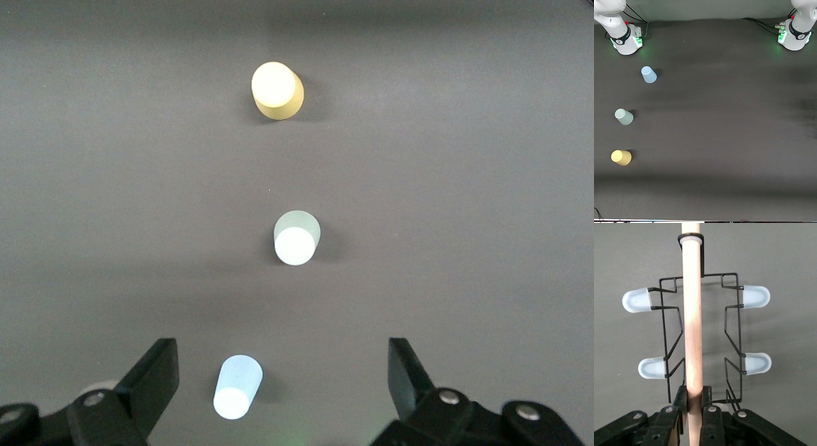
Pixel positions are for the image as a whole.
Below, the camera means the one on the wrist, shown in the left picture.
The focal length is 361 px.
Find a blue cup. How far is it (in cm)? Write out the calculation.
Position in the image: (238, 388)
Edge pixels: (226, 419), (247, 356)
Apparent size = sqrt((247 - 226)**2 + (419 - 356)**2) = 66 px
Actual size ~ 10.5 cm
Depth = focal length * actual size / apparent size = 361 * 10.5 / 66 = 57.4 cm
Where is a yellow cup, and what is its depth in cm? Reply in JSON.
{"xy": [278, 91], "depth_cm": 46.7}
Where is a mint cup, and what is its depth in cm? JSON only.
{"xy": [297, 239], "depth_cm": 49.0}
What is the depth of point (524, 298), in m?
0.603
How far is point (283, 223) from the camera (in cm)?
54.0
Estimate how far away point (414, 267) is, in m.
0.598
